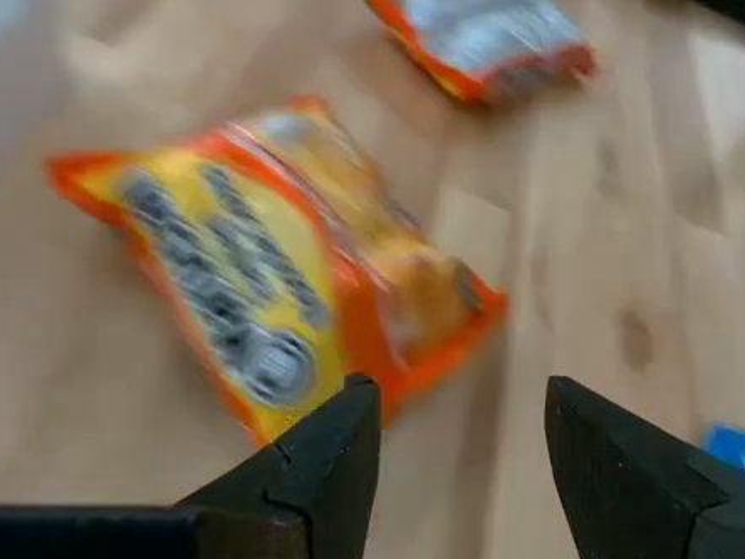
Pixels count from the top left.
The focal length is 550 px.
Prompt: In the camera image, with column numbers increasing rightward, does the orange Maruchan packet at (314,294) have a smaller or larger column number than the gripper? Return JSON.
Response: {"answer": "smaller"}

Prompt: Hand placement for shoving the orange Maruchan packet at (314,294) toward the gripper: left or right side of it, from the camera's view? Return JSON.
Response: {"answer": "left"}

